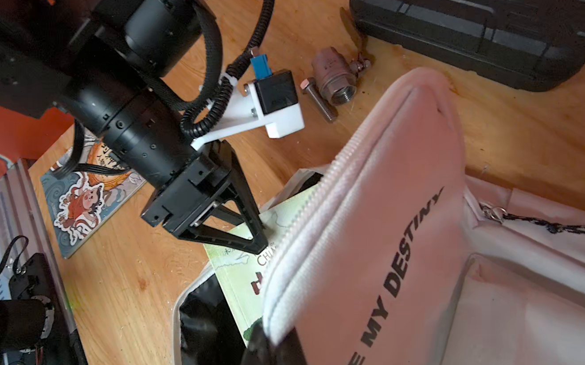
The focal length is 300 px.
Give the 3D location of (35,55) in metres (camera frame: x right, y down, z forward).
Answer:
(-0.143, -0.066, 0.153)

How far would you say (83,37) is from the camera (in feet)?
0.55

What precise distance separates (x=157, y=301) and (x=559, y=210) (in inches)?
17.67

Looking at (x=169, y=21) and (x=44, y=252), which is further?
(x=44, y=252)

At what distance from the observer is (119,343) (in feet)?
1.28

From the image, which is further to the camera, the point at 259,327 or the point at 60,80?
the point at 60,80

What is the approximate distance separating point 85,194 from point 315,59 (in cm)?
42.3

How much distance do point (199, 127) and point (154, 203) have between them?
0.06m

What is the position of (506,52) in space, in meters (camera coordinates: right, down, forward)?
(0.209, -0.120, 0.301)

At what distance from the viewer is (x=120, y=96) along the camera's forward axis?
201 millimetres

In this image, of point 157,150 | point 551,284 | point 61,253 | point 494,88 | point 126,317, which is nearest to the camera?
point 157,150

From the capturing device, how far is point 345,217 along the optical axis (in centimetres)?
9.8

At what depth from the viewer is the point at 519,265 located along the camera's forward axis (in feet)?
0.89

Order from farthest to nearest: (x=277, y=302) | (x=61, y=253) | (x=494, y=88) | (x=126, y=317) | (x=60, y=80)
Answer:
(x=61, y=253) > (x=126, y=317) > (x=494, y=88) > (x=60, y=80) > (x=277, y=302)

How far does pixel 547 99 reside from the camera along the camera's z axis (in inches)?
12.98

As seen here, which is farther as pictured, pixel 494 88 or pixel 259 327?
pixel 494 88

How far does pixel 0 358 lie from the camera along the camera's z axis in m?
0.37

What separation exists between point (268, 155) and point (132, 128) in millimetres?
216

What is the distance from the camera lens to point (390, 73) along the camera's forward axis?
0.39 meters

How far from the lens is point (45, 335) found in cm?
41.2

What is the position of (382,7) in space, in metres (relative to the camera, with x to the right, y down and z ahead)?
(0.104, -0.191, 0.344)

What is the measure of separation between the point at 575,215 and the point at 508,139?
0.09m

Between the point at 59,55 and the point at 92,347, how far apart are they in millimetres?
389
